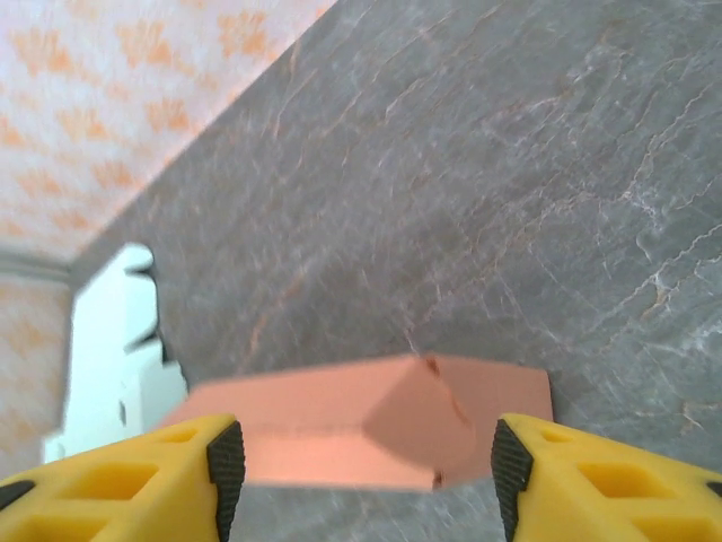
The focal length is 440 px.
How far ahead, along the approach direction, is the box @ (372, 424) from the gripper fingers? Measure in inches. Answer: 1.0 inches.
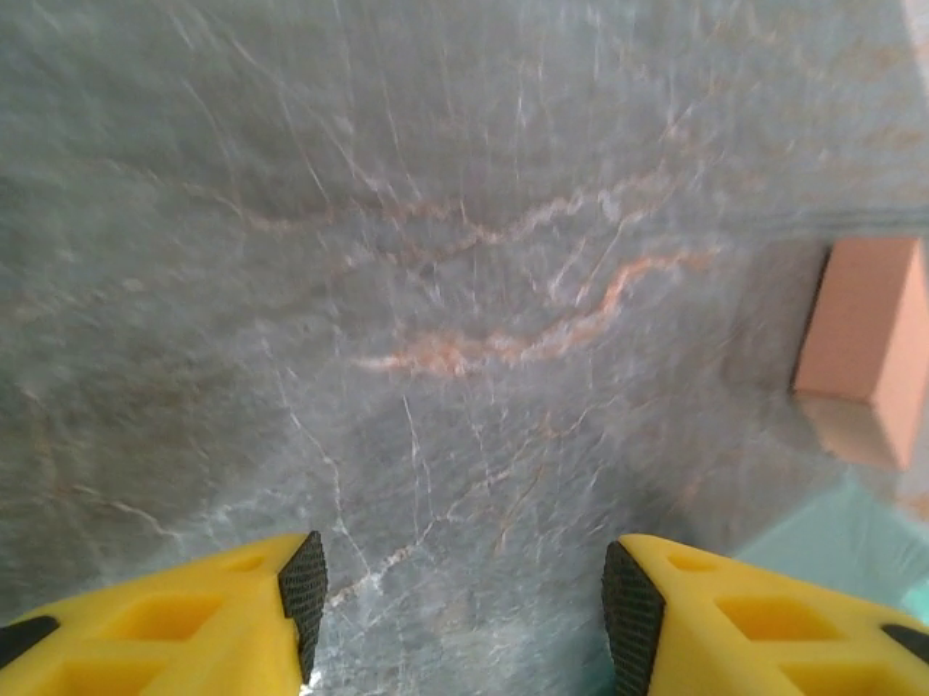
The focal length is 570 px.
How far ahead, along the approach direction, is the block @ (871, 341) from the gripper fingers? Measure in inches. Answer: 8.4 inches.
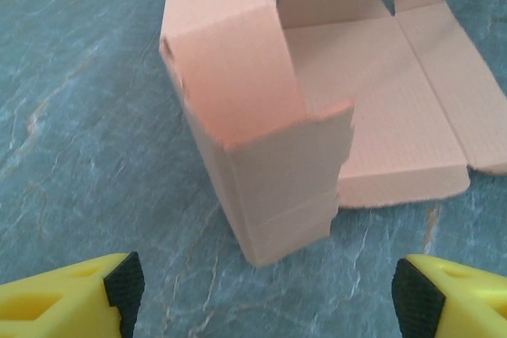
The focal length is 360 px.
How far ahead, along the approach direction, is the box @ (250, 100) from the gripper fingers? Measure in inches. Answer: 1.4 inches.
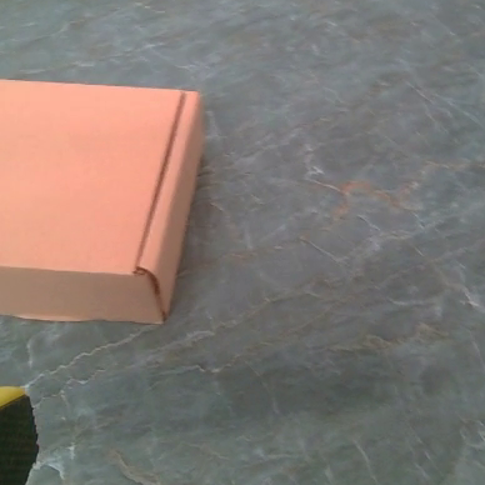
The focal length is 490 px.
How far ahead, along the approach direction, is the orange box @ (26, 208) from the gripper fingers? Measure in inches. Answer: 4.3 inches.
